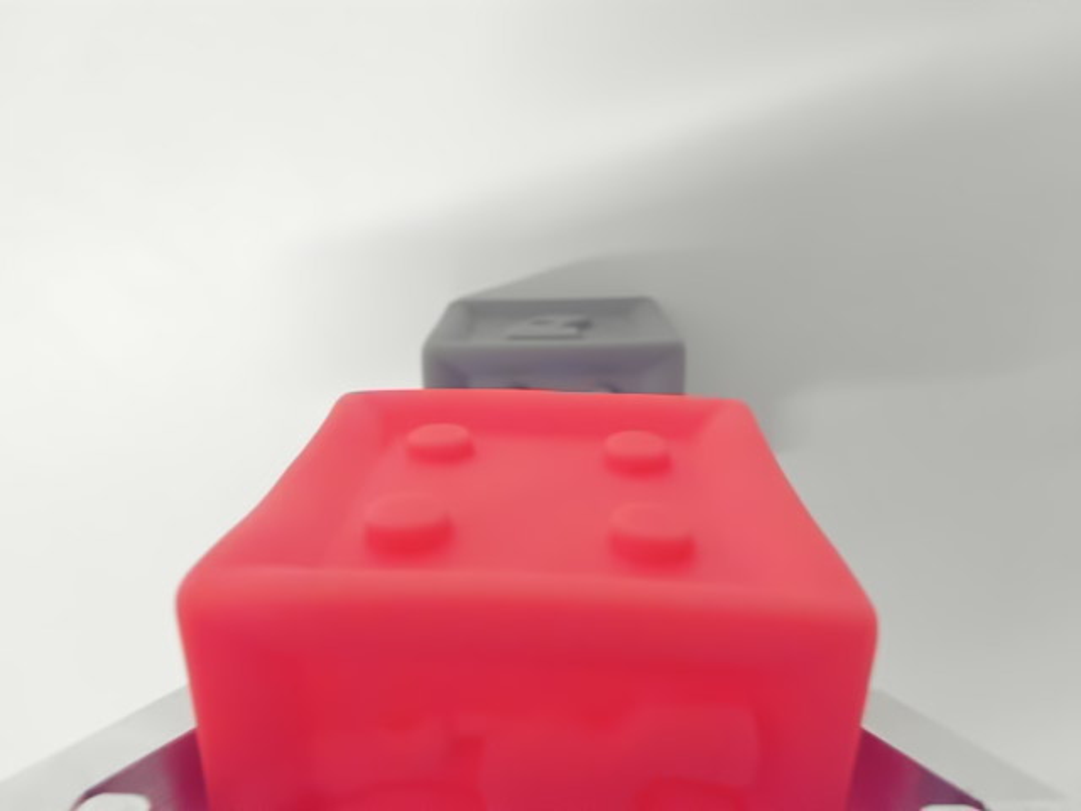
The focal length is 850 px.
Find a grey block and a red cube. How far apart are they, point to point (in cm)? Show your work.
Grey block: at (564, 345), depth ≈ 17.5 cm
Red cube: at (497, 600), depth ≈ 6.7 cm
Gap in the image plane ≈ 2.9 cm
Depth gap = 17.5 - 6.7 = 10.8 cm
Distance = √(gap in the image plane² + depth gap²) = √(2.9² + 10.8²) = 11.2 cm
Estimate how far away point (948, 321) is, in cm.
22.3
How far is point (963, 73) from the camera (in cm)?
20.6
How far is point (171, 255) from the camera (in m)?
0.219
